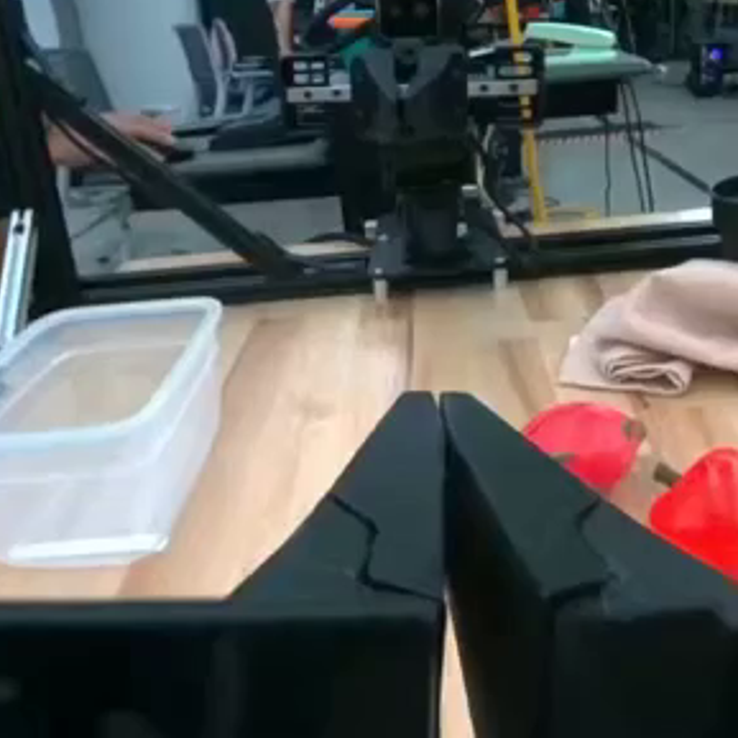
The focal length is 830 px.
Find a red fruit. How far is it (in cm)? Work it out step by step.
Location: (583, 432)
Edge pixels: (552, 408), (630, 466)
Size in pixels = √((630 − 552)² + (466 − 408)²) = 97 px
Physical size ≈ 4.6 cm
Depth = focal length × physical size / size in pixels = 830 × 4.6 / 97 = 39.4 cm
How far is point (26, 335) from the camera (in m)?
0.505
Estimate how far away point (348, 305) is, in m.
0.739
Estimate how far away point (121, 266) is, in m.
0.898
